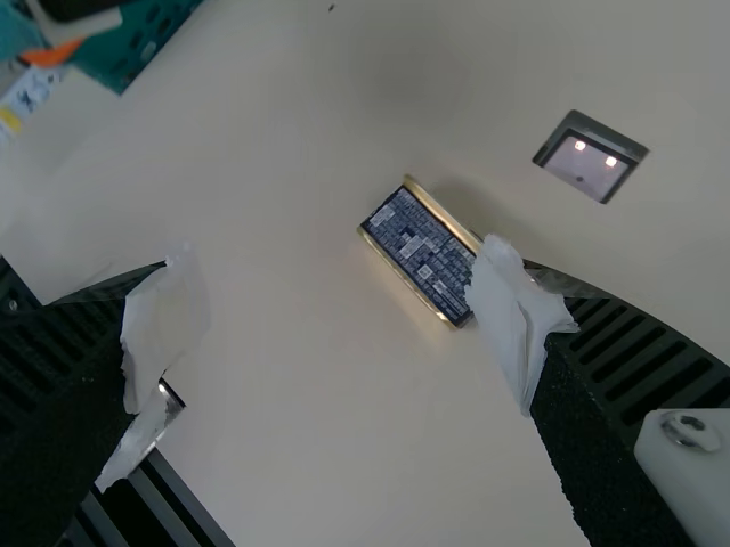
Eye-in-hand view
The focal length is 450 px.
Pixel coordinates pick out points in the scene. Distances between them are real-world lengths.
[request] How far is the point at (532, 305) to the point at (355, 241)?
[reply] 0.262 meters
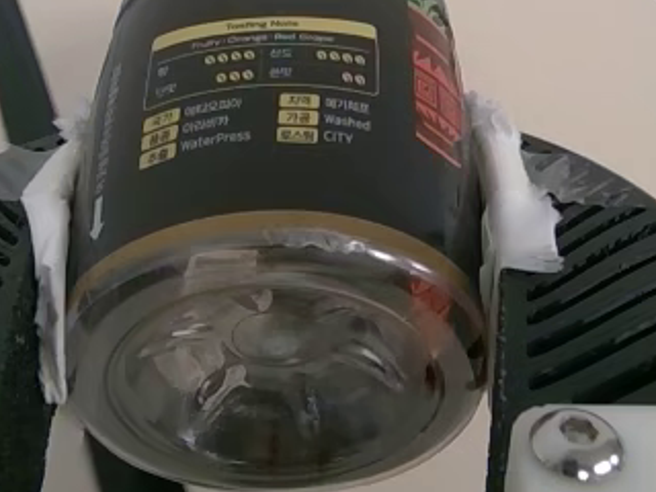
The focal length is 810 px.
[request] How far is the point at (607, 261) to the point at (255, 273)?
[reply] 0.039 meters
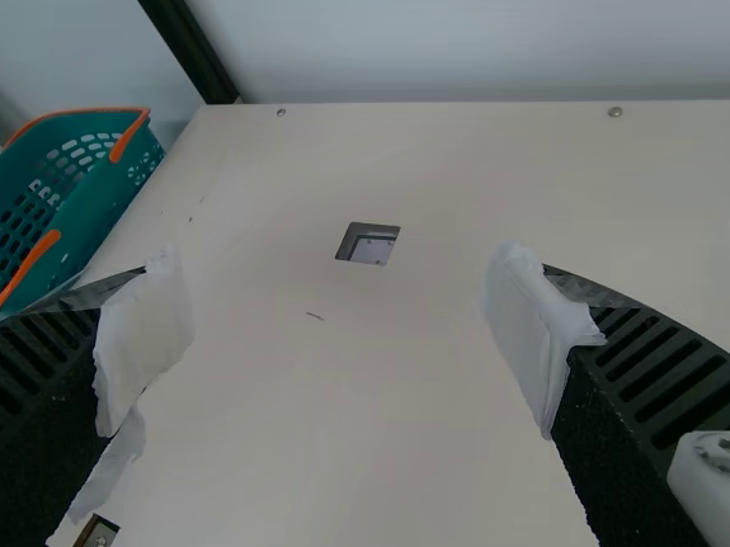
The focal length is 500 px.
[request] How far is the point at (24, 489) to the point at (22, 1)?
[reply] 1.037 meters
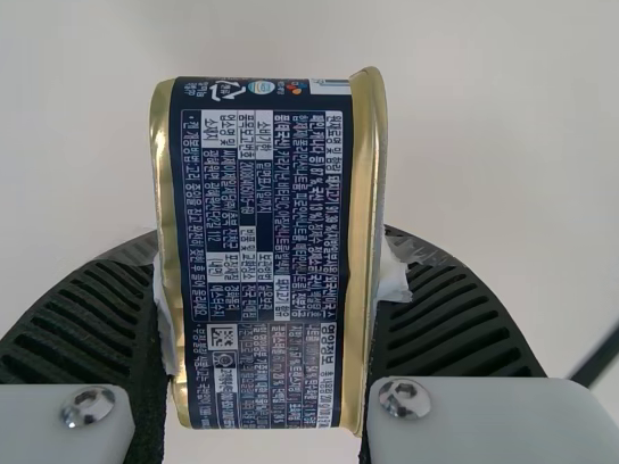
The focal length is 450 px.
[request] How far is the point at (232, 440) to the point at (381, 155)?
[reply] 0.224 meters
